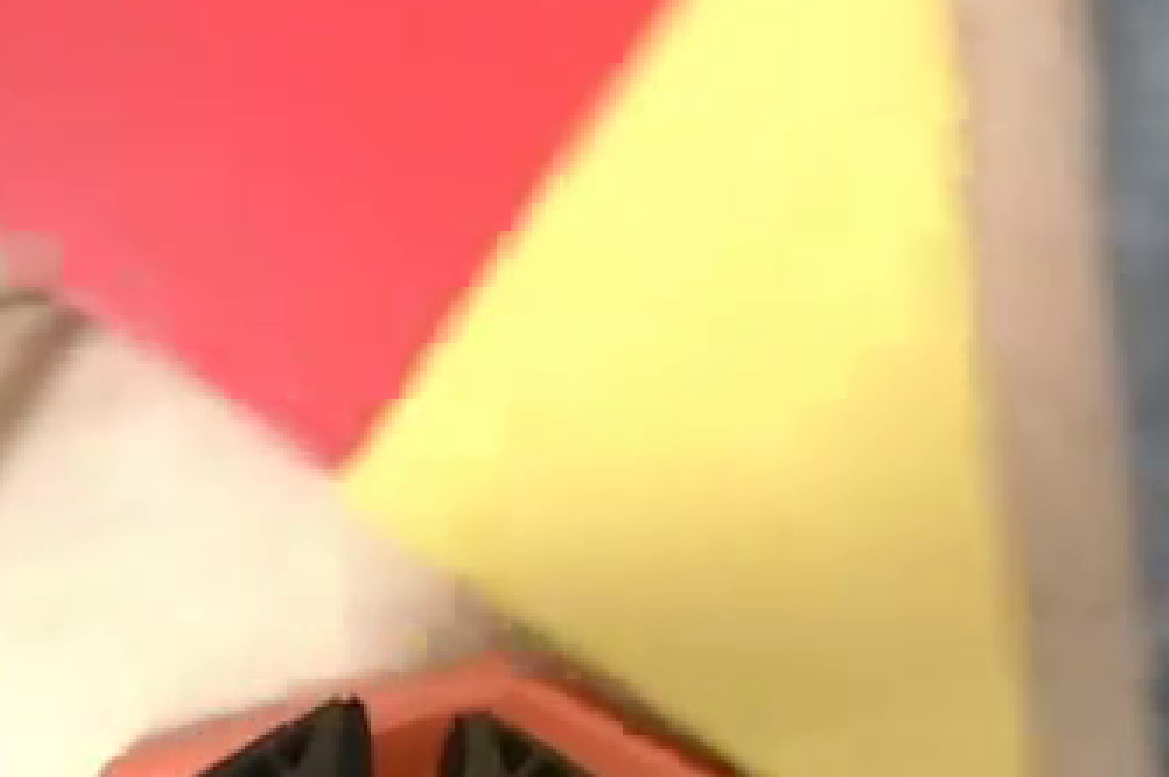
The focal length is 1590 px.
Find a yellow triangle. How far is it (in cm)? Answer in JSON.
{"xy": [691, 439], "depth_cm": 11.7}
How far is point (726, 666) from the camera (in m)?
0.120
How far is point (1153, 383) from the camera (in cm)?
12.1
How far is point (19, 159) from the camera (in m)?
0.115
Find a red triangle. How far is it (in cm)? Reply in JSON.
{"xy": [250, 54], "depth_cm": 11.3}
